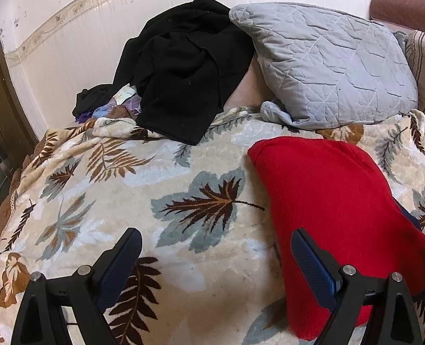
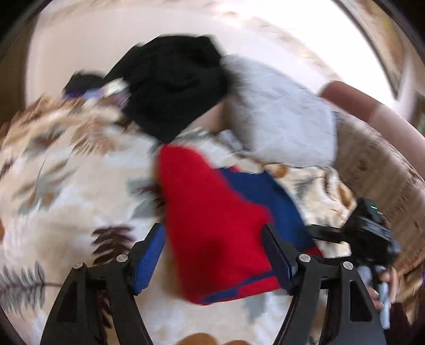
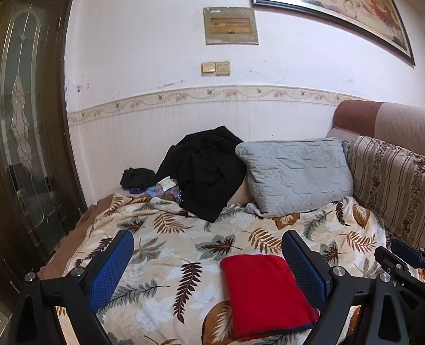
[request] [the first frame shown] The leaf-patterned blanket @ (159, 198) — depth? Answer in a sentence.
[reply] It's 28.4 cm away.
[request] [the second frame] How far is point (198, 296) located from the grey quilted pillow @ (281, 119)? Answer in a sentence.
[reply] That's roughly 50.6 cm.
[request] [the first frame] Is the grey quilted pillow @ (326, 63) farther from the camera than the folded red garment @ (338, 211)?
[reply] Yes.
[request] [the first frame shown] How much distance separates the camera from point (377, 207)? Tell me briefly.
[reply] Approximately 14.9 cm.
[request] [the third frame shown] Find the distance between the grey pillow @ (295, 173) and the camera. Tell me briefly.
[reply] Somewhere near 78.5 cm.
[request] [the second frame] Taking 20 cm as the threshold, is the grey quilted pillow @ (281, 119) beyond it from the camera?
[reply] Yes.
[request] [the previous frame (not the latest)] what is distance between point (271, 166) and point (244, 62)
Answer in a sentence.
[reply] It's about 35.3 cm.
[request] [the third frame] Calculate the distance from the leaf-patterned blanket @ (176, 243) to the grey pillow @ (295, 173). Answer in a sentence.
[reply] It's about 58.2 cm.
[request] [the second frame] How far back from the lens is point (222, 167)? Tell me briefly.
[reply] Depth: 35.9 cm.
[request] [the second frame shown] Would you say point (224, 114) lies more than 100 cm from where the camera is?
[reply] No.
